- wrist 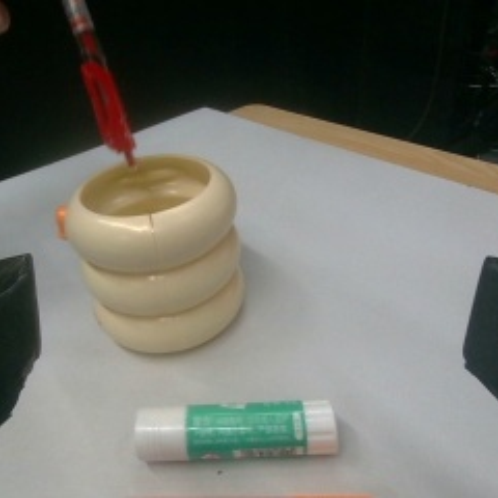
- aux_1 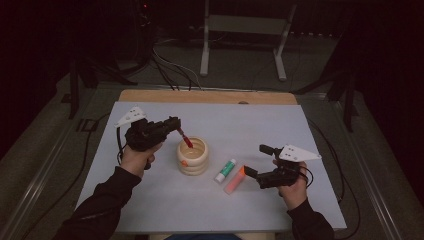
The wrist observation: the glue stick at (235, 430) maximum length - 9.5 centimeters
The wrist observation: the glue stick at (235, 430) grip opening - 2.5 centimeters
